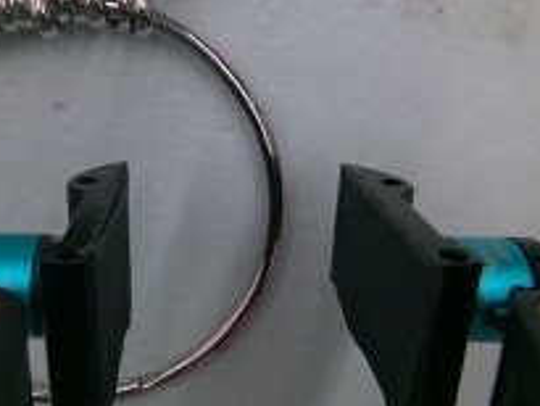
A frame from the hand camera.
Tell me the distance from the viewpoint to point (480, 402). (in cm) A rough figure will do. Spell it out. twelve centimetres
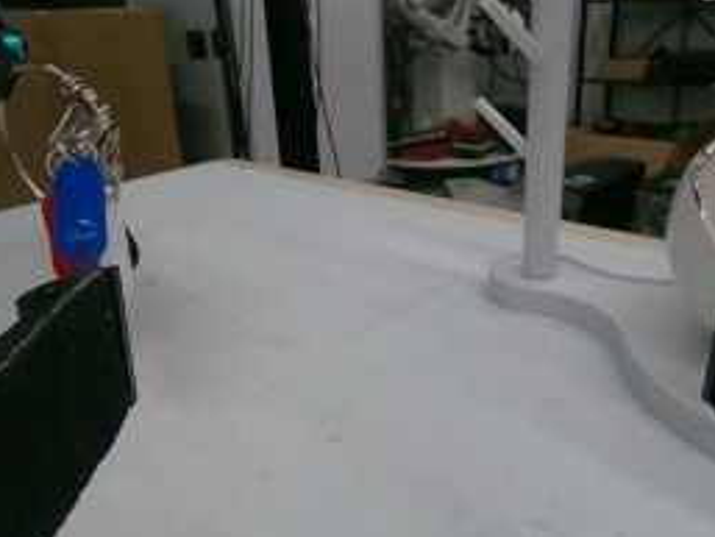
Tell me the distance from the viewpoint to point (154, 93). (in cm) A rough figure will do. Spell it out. two hundred one centimetres
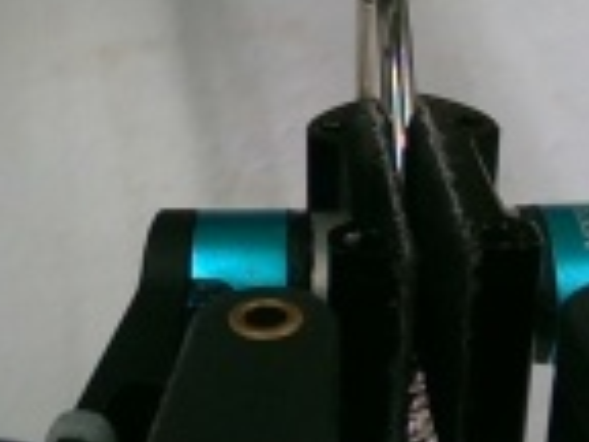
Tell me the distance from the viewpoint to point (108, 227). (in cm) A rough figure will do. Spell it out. twenty-seven centimetres
